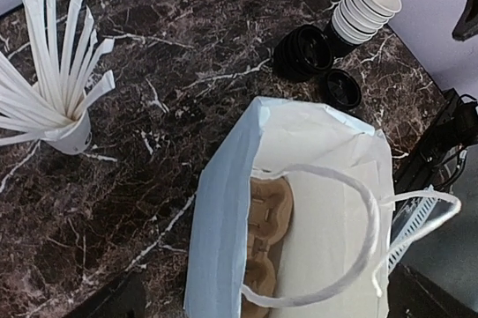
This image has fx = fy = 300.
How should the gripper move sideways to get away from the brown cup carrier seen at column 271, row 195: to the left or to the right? Left.
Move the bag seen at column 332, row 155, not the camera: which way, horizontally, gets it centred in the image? Left.
